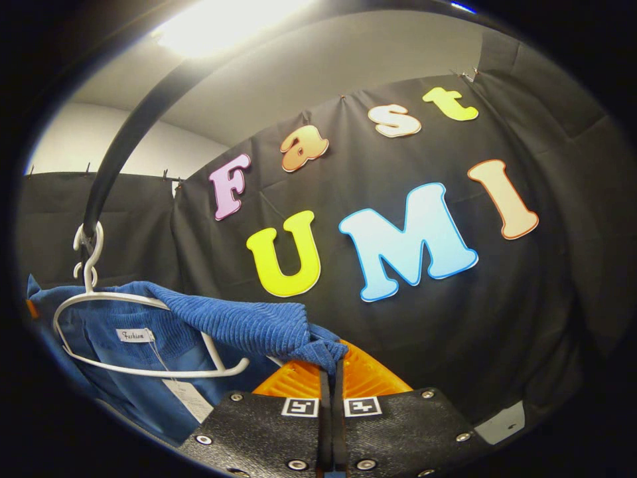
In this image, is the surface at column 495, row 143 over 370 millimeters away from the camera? Yes
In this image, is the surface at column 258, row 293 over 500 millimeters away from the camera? Yes
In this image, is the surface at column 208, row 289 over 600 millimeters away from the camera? Yes
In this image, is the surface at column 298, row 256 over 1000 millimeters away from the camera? No
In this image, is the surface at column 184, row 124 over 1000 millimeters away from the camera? Yes
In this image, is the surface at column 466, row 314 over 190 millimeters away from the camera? Yes
